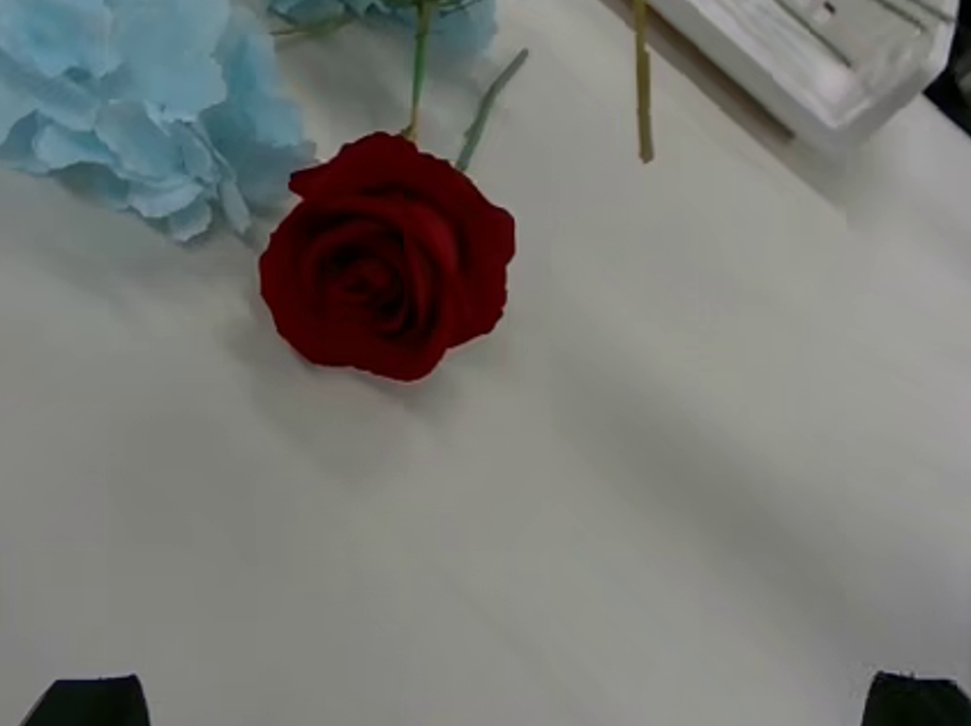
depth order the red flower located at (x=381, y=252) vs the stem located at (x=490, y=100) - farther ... stem
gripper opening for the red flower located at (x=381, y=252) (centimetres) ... 9
